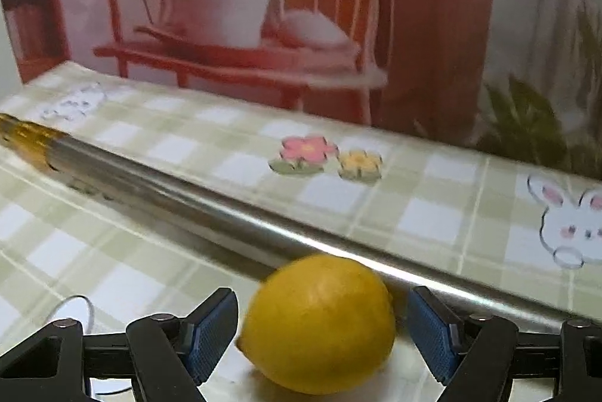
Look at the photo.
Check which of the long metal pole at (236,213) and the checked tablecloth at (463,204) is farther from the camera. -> I think the checked tablecloth.
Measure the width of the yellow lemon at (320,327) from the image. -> Maybe 57 millimeters.
